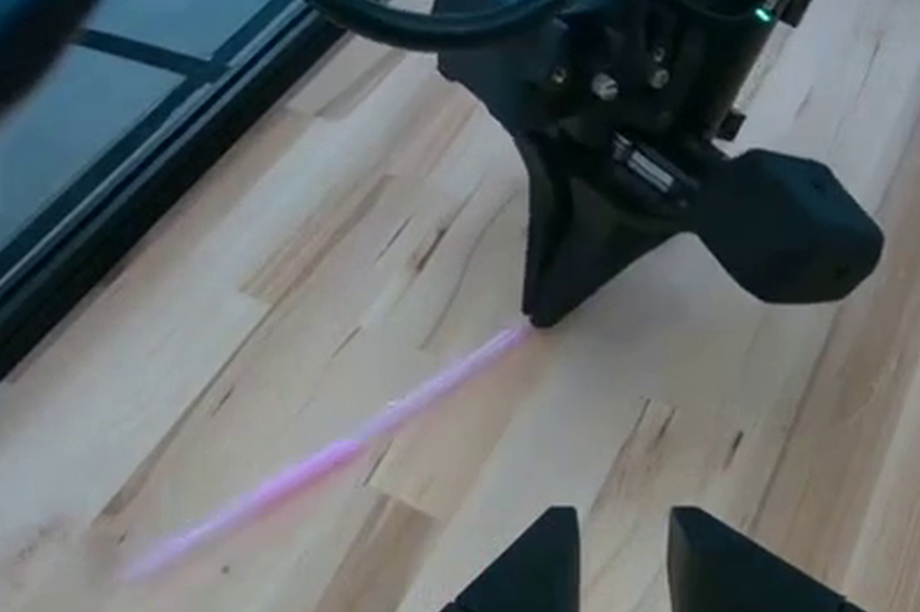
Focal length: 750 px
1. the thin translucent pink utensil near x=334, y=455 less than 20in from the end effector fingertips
yes
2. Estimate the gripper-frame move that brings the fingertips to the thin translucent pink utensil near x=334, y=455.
left 3.9in, down 2.4in, forward 7.0in
